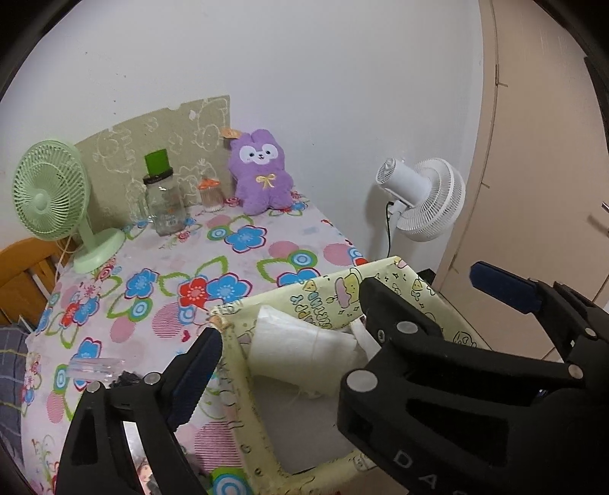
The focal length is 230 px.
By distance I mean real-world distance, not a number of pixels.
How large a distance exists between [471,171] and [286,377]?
117.1 centimetres

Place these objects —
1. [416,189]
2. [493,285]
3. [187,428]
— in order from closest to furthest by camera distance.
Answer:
[493,285] → [187,428] → [416,189]

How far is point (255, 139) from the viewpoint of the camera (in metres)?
0.503

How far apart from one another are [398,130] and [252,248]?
656 mm

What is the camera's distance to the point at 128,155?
0.411 meters

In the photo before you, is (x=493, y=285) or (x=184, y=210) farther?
(x=184, y=210)

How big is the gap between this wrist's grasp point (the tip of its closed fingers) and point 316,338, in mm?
63

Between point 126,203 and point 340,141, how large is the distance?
643 millimetres

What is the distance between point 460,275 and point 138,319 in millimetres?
1376

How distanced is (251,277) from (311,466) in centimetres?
27.2

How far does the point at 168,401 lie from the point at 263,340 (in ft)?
0.418

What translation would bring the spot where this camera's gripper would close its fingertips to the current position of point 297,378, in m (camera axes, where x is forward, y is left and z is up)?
(0.064, 0.009, -0.066)

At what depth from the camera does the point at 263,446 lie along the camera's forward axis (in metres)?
0.125

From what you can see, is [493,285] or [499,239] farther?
[499,239]

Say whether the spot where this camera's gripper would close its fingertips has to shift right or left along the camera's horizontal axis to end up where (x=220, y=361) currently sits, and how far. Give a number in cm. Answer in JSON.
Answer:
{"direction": "left", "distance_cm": 5.9}

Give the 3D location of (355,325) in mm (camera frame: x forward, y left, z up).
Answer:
(202, -43, -53)

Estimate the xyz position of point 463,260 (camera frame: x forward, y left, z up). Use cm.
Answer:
(105.4, -83.8, 3.0)

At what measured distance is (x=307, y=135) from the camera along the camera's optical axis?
1.914ft

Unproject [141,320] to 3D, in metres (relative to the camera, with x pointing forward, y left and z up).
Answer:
(0.279, 0.246, -0.081)

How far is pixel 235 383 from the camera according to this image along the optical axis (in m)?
0.144

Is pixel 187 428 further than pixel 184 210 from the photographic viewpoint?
No

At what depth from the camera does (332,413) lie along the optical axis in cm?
19.5

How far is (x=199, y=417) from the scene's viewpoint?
18.8cm

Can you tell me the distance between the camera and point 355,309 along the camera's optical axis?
244mm

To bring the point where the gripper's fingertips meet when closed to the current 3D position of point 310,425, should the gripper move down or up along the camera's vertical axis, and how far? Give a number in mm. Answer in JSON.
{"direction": "down", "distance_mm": 116}

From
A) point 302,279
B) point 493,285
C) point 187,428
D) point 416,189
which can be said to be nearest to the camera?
point 493,285

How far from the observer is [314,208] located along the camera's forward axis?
0.533 m
